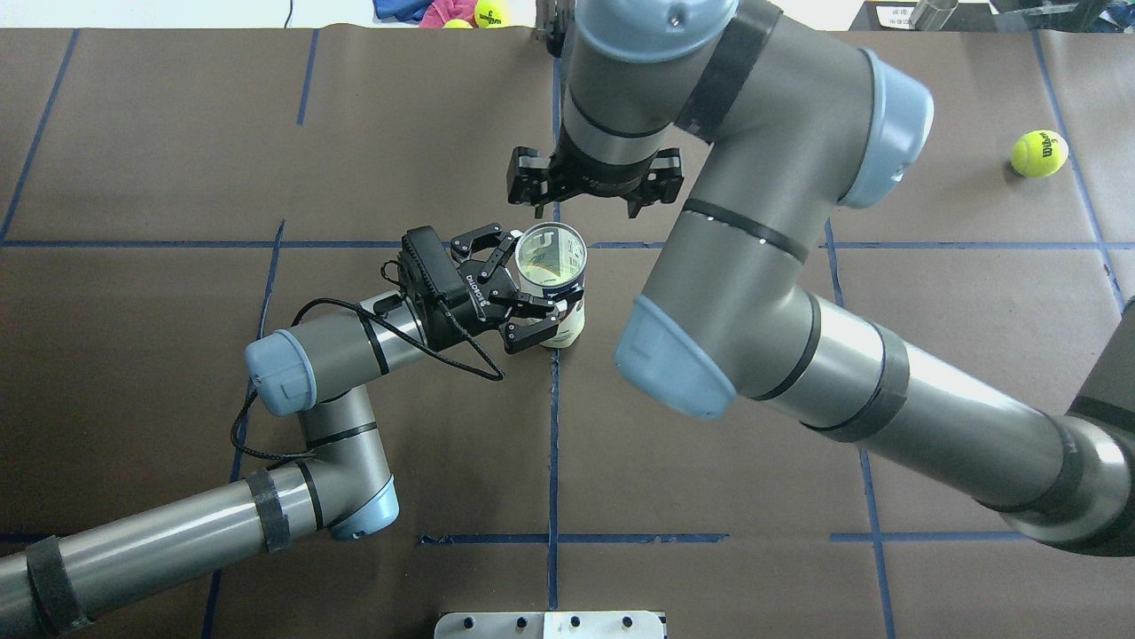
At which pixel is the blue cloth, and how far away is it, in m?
(404, 11), 1.173 m
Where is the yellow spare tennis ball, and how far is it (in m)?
(488, 13), 1.124 m
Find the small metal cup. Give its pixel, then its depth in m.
(927, 14), 1.076 m
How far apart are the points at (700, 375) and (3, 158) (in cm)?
113.6
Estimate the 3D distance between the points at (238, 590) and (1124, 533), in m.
0.847
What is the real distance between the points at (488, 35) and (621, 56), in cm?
79.8
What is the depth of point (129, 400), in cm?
81.3
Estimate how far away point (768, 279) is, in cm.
32.8
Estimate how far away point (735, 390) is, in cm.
34.8
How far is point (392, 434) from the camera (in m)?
0.799
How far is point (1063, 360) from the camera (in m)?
0.849
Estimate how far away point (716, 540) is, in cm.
75.8
